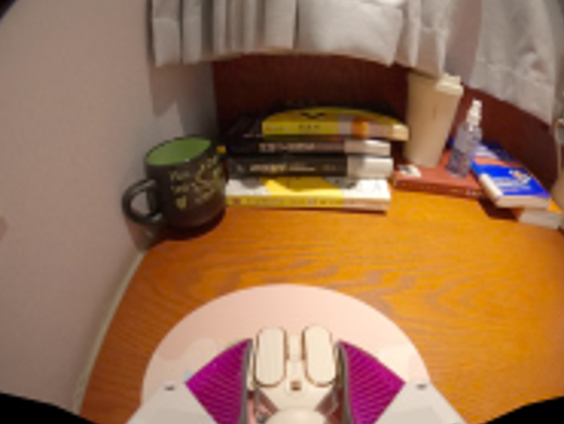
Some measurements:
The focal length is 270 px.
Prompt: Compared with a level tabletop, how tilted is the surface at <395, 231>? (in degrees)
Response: 0

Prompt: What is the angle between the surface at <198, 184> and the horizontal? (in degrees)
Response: 85

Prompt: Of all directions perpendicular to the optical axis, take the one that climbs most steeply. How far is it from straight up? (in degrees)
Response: 37

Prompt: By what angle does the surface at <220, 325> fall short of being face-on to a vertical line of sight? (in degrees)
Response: 0

